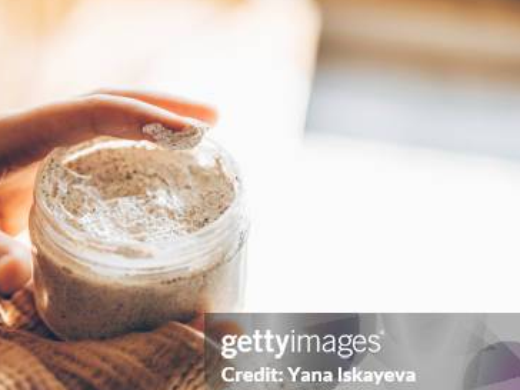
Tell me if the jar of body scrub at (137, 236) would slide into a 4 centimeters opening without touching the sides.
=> no
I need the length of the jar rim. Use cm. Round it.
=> 8 centimeters
